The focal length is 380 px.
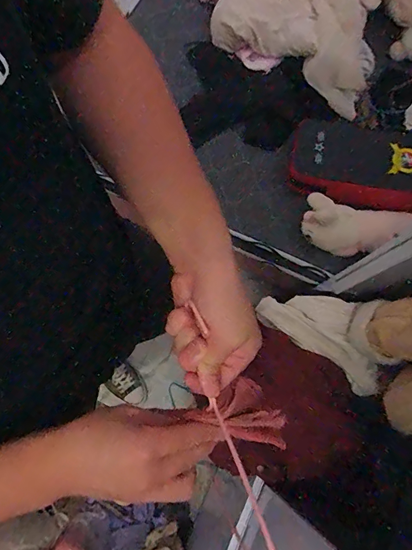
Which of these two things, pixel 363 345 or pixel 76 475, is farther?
pixel 363 345

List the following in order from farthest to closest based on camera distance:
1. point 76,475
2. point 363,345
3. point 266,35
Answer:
point 266,35, point 363,345, point 76,475

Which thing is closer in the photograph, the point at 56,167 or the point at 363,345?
the point at 56,167

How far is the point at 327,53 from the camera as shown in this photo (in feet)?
3.421

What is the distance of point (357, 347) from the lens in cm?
77.7

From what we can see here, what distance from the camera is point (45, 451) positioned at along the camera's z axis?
0.332 m

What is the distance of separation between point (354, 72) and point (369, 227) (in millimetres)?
441

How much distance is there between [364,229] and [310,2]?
60.6 cm

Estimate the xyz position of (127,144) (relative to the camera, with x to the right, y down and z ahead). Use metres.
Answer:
(-0.074, -0.122, 0.357)

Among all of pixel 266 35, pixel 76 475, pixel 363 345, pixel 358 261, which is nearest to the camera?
pixel 76 475

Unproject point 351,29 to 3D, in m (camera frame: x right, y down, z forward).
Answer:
(0.374, -0.631, 1.018)

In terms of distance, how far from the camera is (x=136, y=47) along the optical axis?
350 mm

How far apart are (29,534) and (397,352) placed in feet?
2.530

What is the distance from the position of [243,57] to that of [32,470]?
1.138m

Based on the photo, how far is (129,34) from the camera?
34.6 centimetres

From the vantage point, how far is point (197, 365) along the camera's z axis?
1.139 feet

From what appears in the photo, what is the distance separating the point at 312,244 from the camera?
100.9 centimetres

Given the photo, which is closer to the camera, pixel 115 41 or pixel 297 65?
pixel 115 41

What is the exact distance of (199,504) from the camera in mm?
1005

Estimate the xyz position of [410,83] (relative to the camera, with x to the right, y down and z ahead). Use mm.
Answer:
(554, -519, 1079)

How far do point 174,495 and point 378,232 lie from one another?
780 millimetres

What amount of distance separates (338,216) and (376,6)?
620 mm

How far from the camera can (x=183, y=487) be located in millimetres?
354
